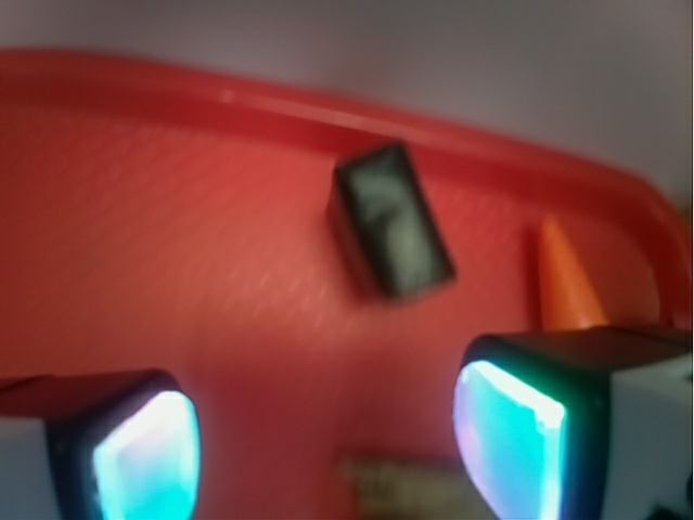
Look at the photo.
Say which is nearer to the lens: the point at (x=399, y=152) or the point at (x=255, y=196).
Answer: The point at (x=399, y=152).
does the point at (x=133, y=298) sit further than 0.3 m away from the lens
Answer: No.
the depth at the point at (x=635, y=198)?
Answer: 0.150 m.
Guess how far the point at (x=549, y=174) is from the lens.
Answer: 0.145 m.
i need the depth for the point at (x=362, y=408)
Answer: 0.134 m.
